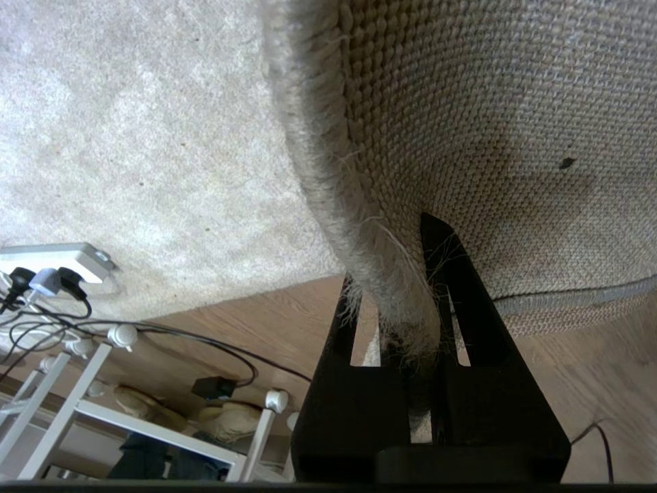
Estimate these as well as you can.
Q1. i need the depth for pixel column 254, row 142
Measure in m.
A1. 0.395

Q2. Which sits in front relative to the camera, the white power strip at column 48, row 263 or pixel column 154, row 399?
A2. white power strip at column 48, row 263

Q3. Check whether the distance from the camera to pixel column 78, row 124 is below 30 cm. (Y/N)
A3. N

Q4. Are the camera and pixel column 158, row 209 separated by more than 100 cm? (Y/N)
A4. N

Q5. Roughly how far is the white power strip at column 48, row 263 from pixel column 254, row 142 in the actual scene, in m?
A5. 0.456

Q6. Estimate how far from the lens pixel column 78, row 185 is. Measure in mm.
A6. 536

